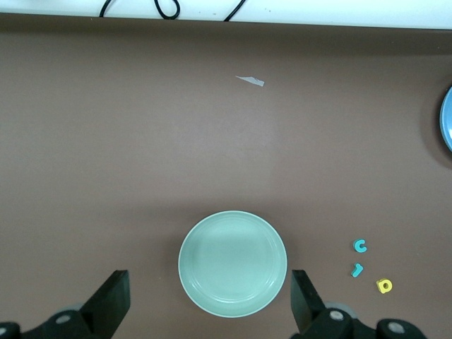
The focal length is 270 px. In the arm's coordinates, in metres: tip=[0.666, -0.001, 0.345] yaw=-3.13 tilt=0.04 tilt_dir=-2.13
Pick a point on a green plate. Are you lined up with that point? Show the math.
Green plate: at (233, 258)
Going straight down, the gripper lands at: (218, 196)
Offset right in the image ≈ 0.025 m
Offset up in the image ≈ -0.118 m
Image right, in the arm's axes = (cos(yaw), sin(yaw)) = (cos(-3.13), sin(-3.13)) = (-1.000, -0.012)
Image up, in the arm's axes = (-sin(yaw), cos(yaw)) = (0.012, -1.000)
Move = offset right × image right + offset up × image up = 0.025 × (-1.000, -0.012) + (-0.118) × (0.012, -1.000) = (-0.026, 0.118) m
New position = tip + move = (0.666, -0.001) + (-0.026, 0.118) = (0.640, 0.117) m
Length of the move = √((-0.026)² + 0.118²) = 0.121 m
Lined up (within 0.02 m)? 0.121 ≥ 0.02, so no
